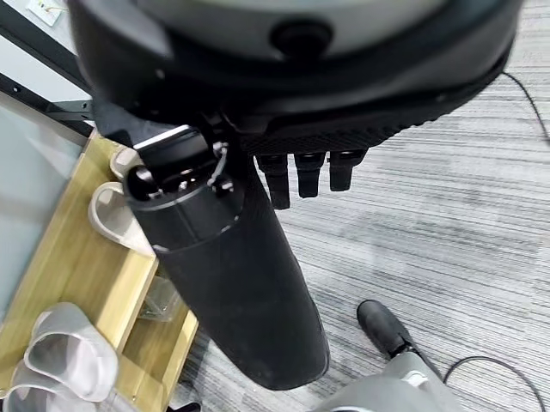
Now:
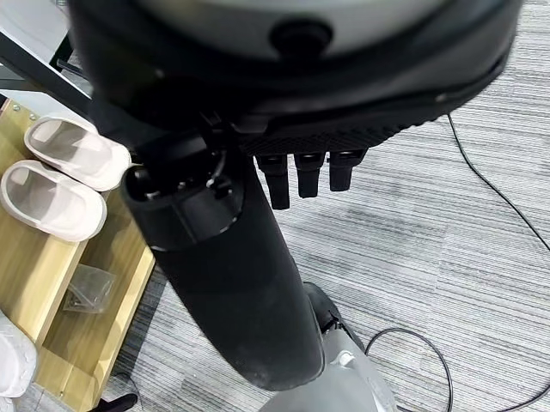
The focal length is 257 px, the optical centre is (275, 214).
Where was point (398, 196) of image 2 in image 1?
[477, 204]
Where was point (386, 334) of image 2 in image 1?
[468, 363]
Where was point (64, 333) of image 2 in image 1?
[137, 339]
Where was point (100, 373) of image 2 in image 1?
[168, 381]
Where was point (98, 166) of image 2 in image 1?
hidden
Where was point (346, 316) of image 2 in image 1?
[419, 340]
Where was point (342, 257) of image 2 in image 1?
[412, 274]
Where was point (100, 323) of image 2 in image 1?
[168, 331]
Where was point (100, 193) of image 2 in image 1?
hidden
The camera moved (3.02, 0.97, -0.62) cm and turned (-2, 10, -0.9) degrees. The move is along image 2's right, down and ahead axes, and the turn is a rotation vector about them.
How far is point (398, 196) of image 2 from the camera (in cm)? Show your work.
Match in image 1: (477, 204)
Lens distortion: small
Corrected for the turn = (477, 204) rotated by (2, -10, 0.9) degrees = (413, 199)
Parallax in x = 413 - 398 = 15 px
Pixels from centre = 413 - 275 = 138 px
Depth = (focal length * move right - pixels from centre * move ahead) / parallax = (257 * 3.02 - 138 * (-0.62)) / 15 = (776.14 - (-85.56)) / 15 = 861.7 / 15 = 57.4 cm
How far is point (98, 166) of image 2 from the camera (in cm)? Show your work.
Match in image 1: hidden, so can't triangulate
Depth by eye: about 42.6 cm
